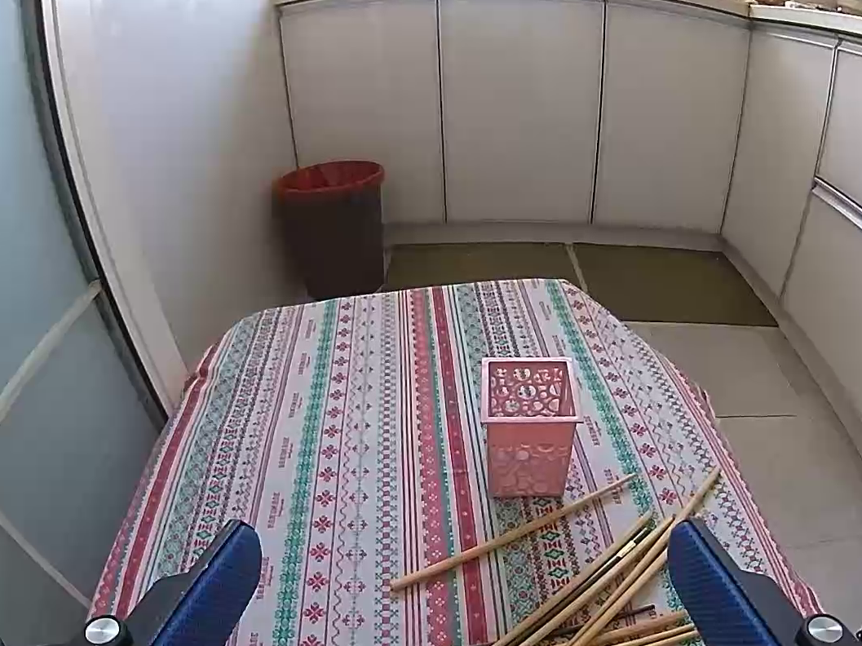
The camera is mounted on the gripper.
Please tell me how long the pink basket is. I need it in millimeters.
About 119 millimeters.
Which of these two is further from the camera: the striped patterned cloth, the pink basket?
The striped patterned cloth.
the pink basket how wide
I need it in millimeters.
About 69 millimeters.
Along the viewing direction, how far away is the wooden chopstick at x=541, y=521, in millimeters?
About 415 millimeters.
